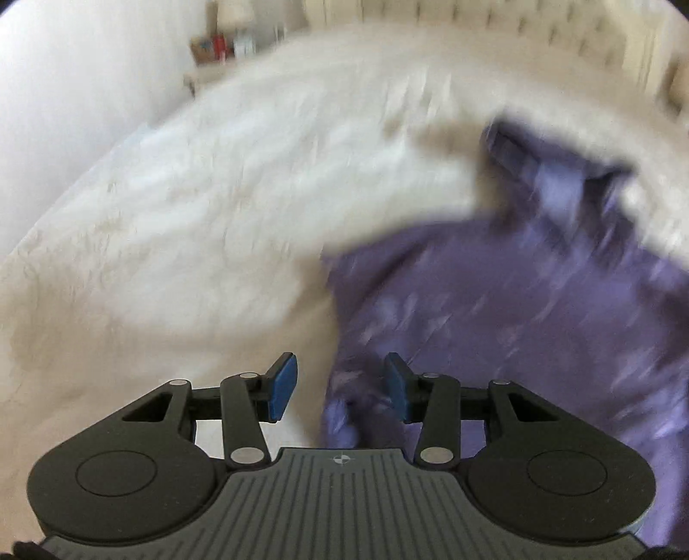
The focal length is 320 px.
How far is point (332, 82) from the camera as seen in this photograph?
531 millimetres

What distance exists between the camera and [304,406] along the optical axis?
0.584ft

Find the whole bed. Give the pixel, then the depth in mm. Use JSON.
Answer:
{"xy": [172, 206], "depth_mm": 304}

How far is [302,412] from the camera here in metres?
0.175

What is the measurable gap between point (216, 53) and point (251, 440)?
1586 millimetres

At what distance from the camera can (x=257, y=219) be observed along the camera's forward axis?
0.282 m

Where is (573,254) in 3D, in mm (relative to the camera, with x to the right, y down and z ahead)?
(203, -31, 223)

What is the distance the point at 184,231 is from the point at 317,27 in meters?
1.404

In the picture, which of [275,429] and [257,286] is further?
[257,286]

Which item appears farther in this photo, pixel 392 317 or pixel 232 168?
pixel 232 168

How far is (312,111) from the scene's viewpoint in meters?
0.436

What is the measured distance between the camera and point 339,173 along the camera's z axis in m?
0.321

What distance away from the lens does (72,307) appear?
0.236 metres

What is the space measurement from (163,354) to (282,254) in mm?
120

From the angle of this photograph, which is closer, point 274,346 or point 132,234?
point 274,346

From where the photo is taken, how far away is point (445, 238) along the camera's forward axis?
9.29 inches

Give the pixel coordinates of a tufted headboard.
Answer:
(516, 26)

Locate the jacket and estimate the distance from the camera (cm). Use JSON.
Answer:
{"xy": [495, 301], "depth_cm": 20.5}

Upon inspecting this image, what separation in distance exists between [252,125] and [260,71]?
0.365 meters

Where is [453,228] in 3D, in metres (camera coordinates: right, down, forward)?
(0.093, -0.050, 0.245)
